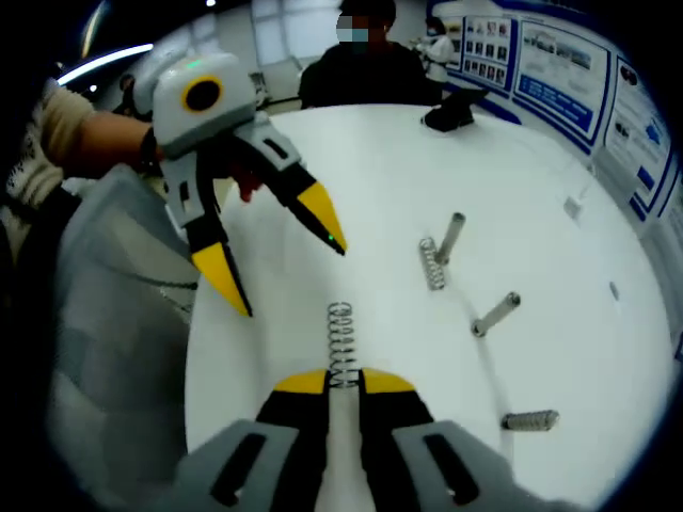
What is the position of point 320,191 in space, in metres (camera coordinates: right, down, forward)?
(-0.016, -0.047, 0.141)

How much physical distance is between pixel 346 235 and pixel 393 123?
37.5 cm

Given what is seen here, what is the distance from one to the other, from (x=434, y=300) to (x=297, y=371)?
0.419 ft

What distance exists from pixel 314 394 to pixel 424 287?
0.473 feet

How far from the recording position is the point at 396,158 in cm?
32.6

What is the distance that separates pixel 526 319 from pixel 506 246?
91 mm

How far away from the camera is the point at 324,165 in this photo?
1.044 feet

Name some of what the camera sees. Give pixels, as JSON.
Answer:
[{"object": "person", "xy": [367, 69]}]

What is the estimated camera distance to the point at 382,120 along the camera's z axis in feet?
1.479

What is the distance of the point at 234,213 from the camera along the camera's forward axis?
26.6 cm

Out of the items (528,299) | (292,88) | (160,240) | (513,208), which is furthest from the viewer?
(292,88)

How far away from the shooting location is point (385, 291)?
0.625 ft

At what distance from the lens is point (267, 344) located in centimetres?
16.6

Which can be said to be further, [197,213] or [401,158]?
[401,158]

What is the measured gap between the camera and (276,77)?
9.843ft

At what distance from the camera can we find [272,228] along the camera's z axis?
24.3 cm

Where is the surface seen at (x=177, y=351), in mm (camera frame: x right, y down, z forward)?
(-212, 111, 210)

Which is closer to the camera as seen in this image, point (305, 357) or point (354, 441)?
point (354, 441)
